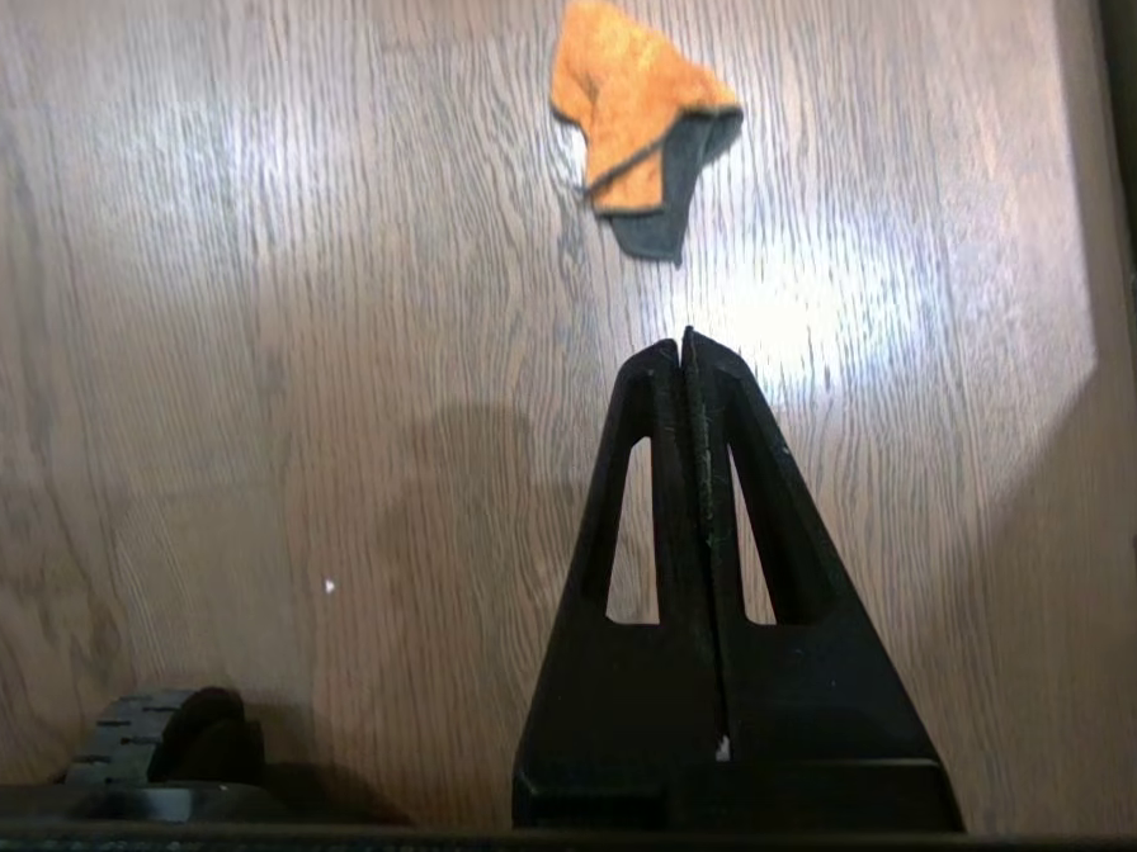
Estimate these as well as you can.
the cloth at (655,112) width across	11.9 centimeters
